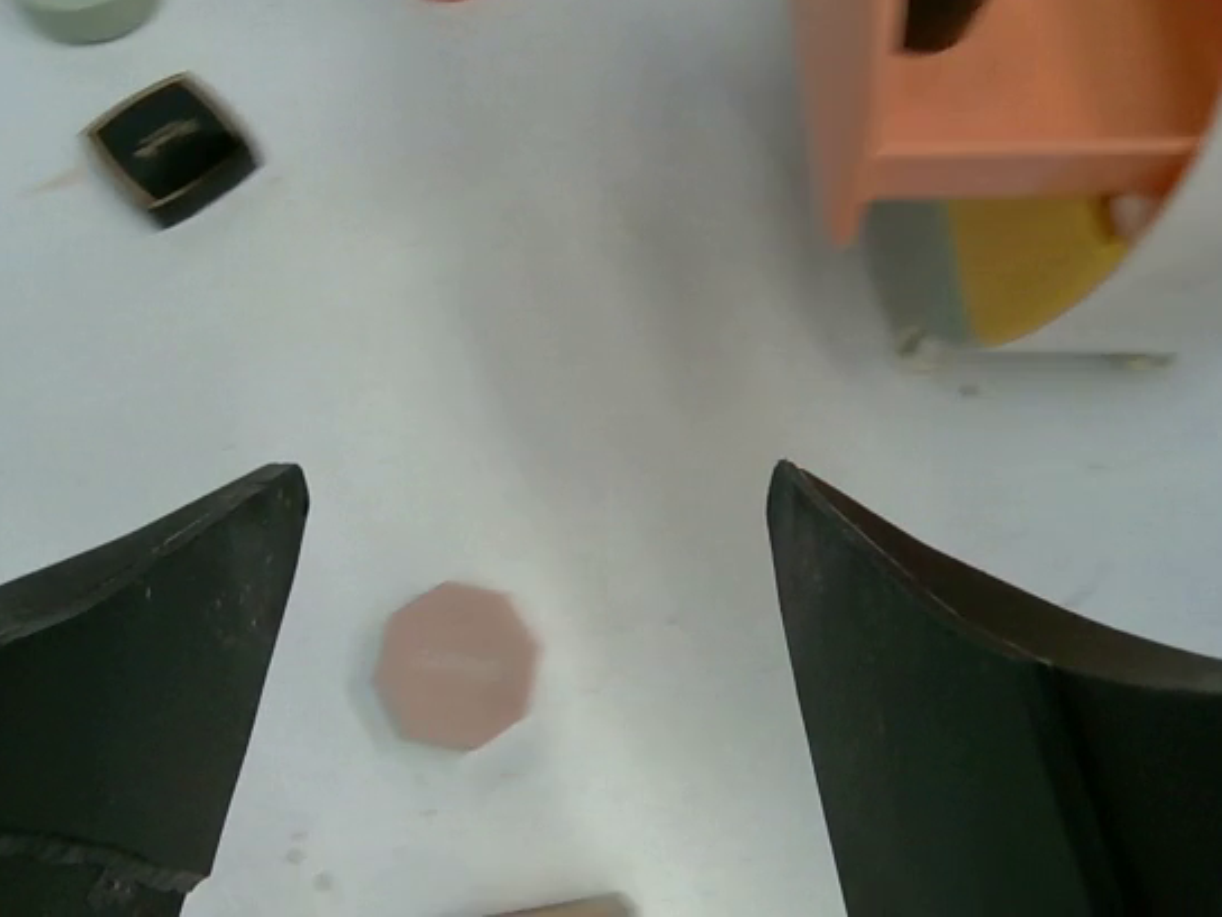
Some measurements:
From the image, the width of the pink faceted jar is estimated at 6.3 centimetres.
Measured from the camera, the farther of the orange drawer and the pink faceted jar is the pink faceted jar.
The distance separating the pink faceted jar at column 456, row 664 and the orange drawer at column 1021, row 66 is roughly 30.2 centimetres.
